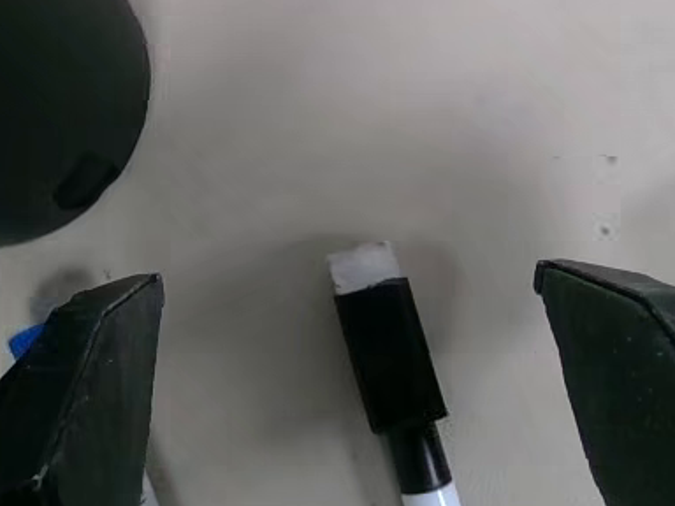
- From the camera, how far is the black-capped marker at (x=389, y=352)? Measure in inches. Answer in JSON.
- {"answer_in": 4.8}
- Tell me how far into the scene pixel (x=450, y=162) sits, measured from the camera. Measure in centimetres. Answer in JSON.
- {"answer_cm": 13.7}
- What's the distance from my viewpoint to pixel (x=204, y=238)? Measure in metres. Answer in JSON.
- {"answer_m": 0.137}
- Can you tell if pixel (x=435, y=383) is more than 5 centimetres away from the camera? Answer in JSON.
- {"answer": true}
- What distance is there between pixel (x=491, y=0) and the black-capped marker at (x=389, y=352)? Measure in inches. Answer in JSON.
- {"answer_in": 3.0}
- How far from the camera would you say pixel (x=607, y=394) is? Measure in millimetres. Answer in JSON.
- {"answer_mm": 89}
